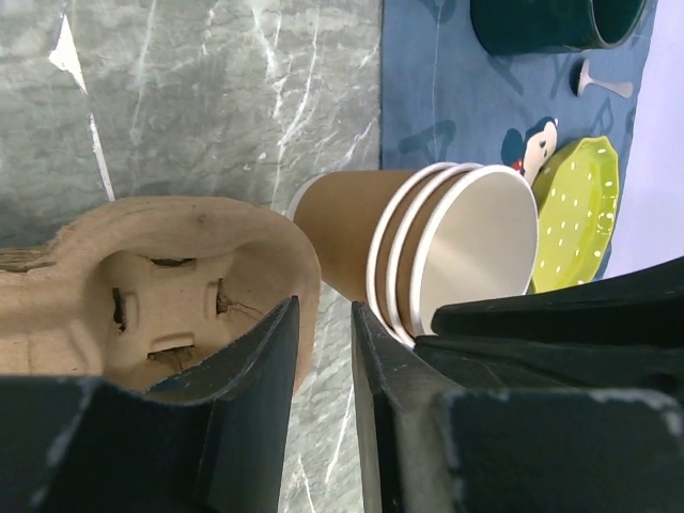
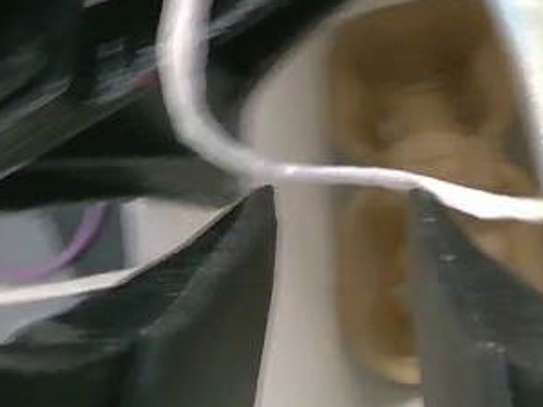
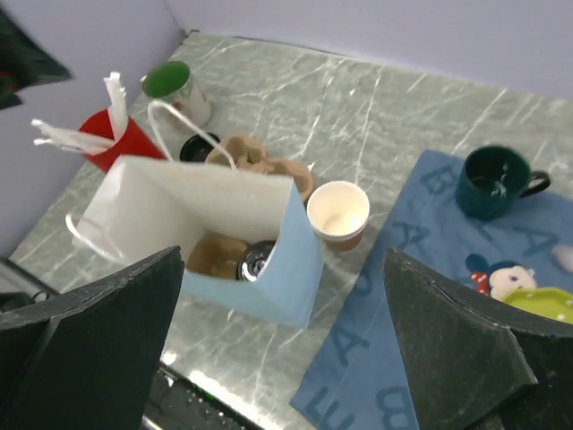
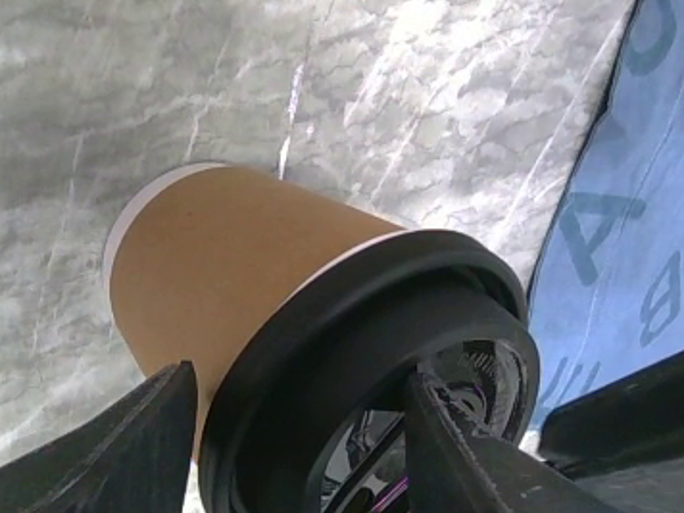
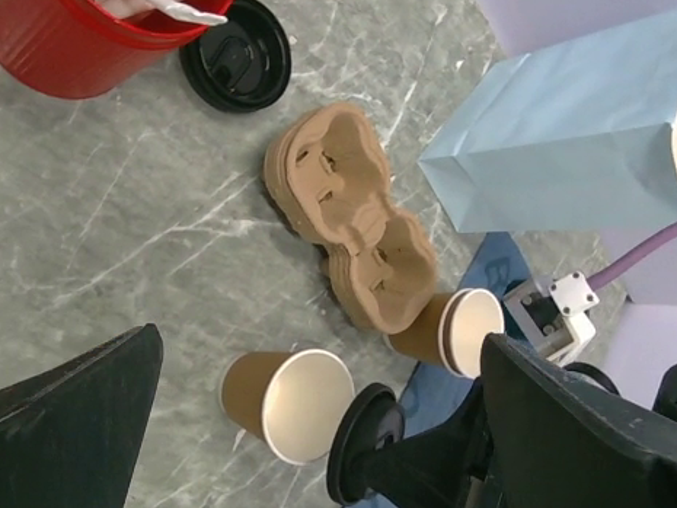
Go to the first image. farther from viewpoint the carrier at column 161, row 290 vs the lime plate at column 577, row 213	The lime plate
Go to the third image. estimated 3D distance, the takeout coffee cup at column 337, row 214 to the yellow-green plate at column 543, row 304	12.1 inches
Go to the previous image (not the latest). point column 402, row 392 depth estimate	5.7 inches
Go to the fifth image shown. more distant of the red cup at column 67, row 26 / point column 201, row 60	Point column 201, row 60
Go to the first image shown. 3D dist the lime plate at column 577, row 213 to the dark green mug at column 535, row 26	10.6 inches
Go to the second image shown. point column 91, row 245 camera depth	19.8 inches
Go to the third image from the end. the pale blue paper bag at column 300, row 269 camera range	16.6 inches
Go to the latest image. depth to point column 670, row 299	39.8 inches
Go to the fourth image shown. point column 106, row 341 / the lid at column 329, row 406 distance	4.5 inches
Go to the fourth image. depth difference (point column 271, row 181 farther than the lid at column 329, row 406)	2.7 inches
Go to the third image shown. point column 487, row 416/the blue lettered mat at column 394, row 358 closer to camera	Point column 487, row 416
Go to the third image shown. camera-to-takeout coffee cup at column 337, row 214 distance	20.2 inches
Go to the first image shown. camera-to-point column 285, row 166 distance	9.5 inches
